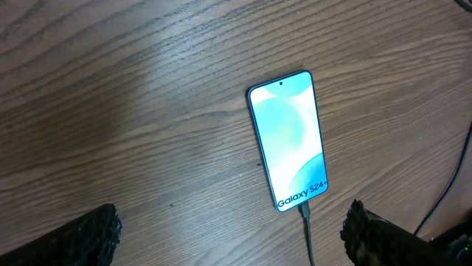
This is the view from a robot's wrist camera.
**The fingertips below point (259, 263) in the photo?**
no

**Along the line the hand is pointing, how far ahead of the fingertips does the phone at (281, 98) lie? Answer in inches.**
6.7 in

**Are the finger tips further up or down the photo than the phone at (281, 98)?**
down

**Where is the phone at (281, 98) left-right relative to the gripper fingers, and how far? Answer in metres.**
right: 0.047 m

